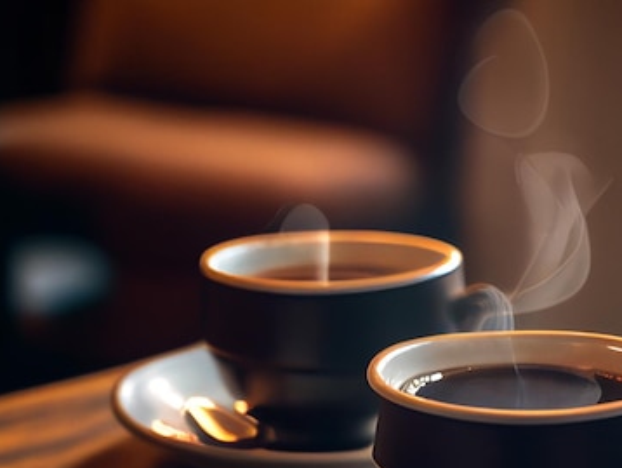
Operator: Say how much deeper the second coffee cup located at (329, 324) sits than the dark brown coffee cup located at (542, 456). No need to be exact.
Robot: 13 centimetres
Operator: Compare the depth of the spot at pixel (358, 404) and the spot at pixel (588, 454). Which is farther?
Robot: The spot at pixel (358, 404)
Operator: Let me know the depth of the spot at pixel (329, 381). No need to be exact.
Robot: 70 centimetres
